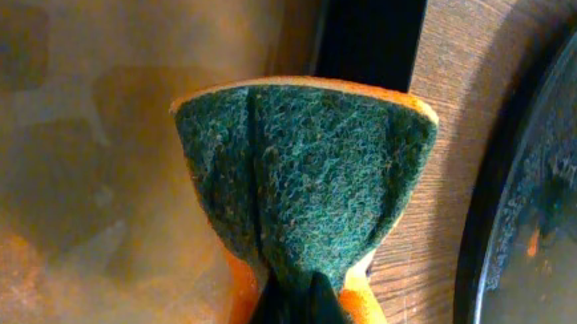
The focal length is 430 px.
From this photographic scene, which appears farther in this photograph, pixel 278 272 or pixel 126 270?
pixel 126 270

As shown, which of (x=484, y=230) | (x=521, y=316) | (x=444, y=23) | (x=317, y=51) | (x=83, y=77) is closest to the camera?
(x=83, y=77)

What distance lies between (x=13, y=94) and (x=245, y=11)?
0.226 feet

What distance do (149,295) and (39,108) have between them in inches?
2.59

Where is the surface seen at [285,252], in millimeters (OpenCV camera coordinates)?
(-1, 18, 87)

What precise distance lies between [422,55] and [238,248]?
0.464 ft

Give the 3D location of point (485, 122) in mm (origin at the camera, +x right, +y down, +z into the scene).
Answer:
(109, -22, 233)

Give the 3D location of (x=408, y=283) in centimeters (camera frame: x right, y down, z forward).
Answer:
(6.2, 6.2, 22.2)

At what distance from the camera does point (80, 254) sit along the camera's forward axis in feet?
0.407

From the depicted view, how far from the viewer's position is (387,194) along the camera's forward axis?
0.090 m

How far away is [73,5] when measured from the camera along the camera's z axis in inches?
4.32

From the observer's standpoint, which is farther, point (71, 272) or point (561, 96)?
point (561, 96)

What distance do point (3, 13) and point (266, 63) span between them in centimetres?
7.4

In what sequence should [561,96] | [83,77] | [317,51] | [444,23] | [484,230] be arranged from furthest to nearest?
1. [561,96]
2. [484,230]
3. [444,23]
4. [317,51]
5. [83,77]

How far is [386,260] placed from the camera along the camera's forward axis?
209 mm

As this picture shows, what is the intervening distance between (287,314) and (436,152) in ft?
0.521

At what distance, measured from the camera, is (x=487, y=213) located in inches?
8.83

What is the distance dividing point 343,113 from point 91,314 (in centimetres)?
9.8

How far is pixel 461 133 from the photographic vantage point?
223 mm

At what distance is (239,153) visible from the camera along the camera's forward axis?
87mm

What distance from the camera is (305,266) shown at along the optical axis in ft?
0.287

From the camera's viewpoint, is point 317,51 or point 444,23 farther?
point 444,23

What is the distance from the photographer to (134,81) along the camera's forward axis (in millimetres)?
122
